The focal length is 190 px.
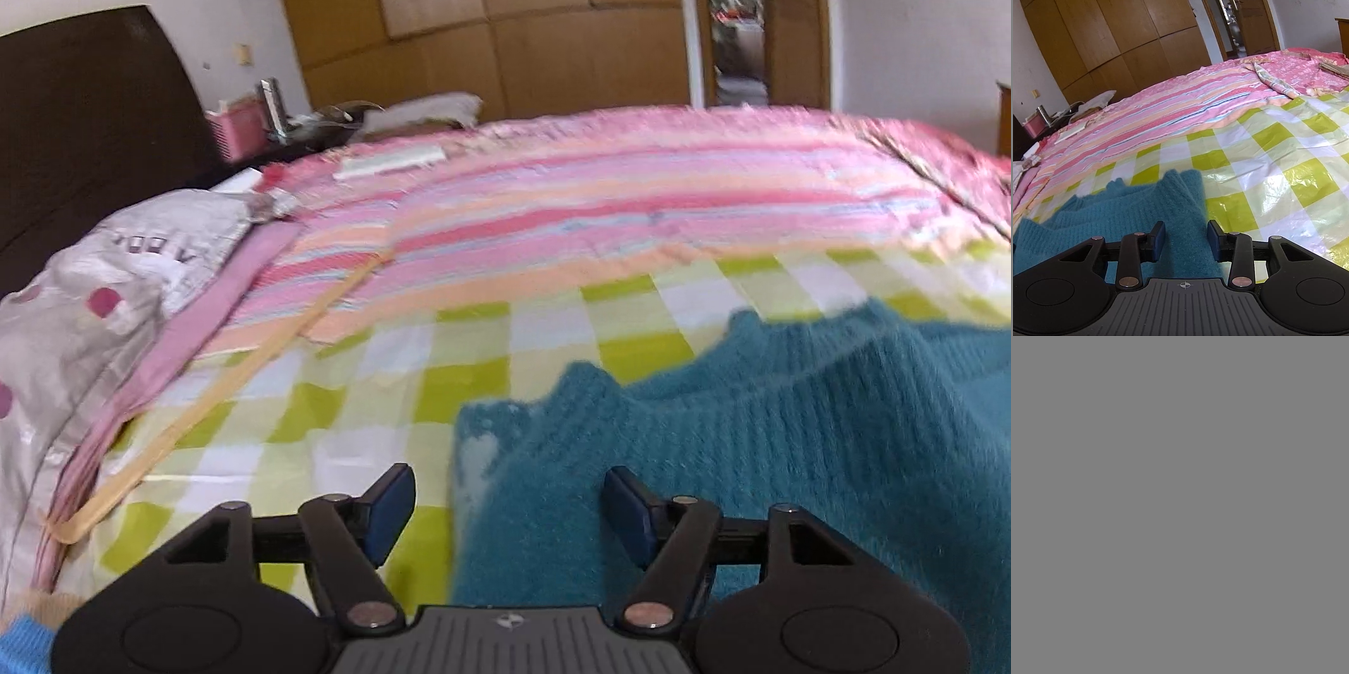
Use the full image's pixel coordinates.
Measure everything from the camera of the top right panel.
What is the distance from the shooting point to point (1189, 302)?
0.151 ft

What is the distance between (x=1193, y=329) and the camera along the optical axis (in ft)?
0.118

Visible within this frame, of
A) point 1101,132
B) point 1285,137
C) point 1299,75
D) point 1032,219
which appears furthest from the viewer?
point 1101,132

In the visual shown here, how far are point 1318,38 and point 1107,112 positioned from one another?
2228mm

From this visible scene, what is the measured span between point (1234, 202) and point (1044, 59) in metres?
2.451

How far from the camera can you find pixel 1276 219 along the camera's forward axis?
180 millimetres

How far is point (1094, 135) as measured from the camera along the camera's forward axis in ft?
2.251

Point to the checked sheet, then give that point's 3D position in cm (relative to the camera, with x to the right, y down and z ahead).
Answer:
(1301, 181), at (14.1, 1.4, 19.4)

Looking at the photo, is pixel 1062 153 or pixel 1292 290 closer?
pixel 1292 290

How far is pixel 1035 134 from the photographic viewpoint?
3.757ft

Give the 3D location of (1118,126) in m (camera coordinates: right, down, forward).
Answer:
(-0.214, -0.146, 0.633)

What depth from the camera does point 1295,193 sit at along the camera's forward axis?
189 millimetres

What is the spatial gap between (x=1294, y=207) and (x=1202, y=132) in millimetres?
245

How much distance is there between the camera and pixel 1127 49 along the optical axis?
1644 mm

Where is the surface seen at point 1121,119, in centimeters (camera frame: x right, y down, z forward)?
(-21.9, -17.9, 67.3)

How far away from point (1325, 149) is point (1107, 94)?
138.6 centimetres

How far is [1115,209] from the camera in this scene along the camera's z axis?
0.202 m

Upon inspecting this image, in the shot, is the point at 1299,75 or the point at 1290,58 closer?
the point at 1299,75
